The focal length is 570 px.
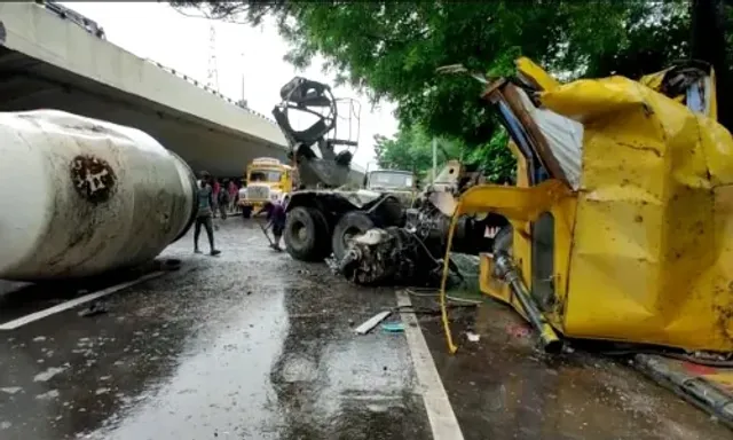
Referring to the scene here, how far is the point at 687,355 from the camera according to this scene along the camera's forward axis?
4.91 metres

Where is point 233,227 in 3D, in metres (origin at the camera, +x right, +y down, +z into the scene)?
(-4.79, 0.27, 20.33)

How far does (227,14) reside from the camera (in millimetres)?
7895

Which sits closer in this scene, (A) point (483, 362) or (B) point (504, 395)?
(B) point (504, 395)

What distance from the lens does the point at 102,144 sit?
297 inches

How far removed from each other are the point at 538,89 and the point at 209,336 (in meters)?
4.01

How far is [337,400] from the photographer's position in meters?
4.06

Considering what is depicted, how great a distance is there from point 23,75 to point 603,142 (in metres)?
14.1

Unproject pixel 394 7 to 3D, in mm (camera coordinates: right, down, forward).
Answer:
(448, -3395, 9047)

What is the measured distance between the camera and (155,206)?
8.42m

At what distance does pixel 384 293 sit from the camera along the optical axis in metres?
8.17

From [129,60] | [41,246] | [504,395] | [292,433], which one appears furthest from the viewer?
[129,60]

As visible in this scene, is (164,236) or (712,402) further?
(164,236)

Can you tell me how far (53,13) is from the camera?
11906 mm

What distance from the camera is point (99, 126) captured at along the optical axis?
7.96 metres

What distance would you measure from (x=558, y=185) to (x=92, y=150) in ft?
18.6

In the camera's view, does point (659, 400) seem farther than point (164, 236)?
No

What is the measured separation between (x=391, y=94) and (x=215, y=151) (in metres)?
22.2

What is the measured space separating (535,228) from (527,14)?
411 centimetres

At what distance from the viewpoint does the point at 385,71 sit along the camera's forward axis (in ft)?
32.7

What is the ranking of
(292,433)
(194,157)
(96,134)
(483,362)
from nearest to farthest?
(292,433)
(483,362)
(96,134)
(194,157)

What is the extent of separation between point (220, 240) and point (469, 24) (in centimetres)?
919

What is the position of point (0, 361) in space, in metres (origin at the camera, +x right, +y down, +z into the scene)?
(-3.07, 1.18, 4.74)
